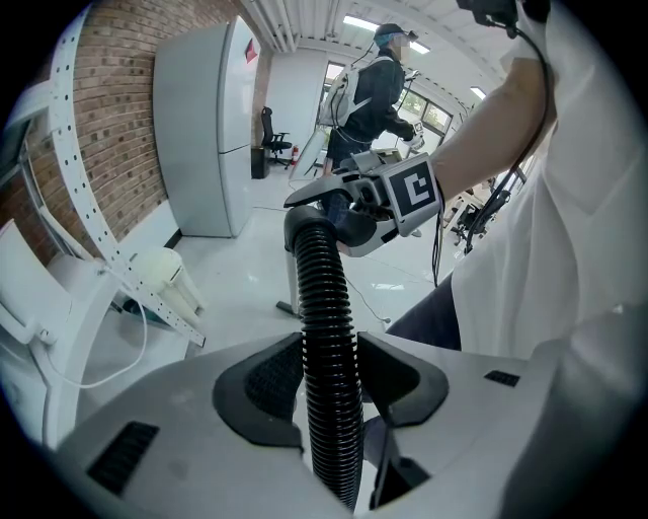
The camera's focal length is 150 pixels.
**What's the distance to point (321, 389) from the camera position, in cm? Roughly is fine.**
Close to 9cm.

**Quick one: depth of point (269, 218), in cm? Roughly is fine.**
Close to 144cm.

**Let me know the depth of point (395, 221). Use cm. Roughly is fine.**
Approximately 16cm.

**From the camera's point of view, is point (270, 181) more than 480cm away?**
No.

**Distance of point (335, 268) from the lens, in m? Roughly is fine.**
The depth is 0.12m.

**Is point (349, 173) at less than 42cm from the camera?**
Yes.

